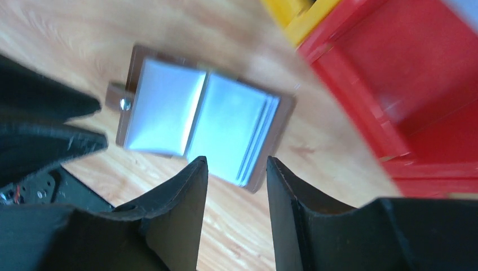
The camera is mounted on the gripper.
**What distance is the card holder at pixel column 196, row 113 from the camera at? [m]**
0.238 m

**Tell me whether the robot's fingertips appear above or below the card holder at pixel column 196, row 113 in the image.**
below

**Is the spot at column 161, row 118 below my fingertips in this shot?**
no

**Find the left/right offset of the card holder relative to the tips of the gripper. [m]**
left: 0.034 m

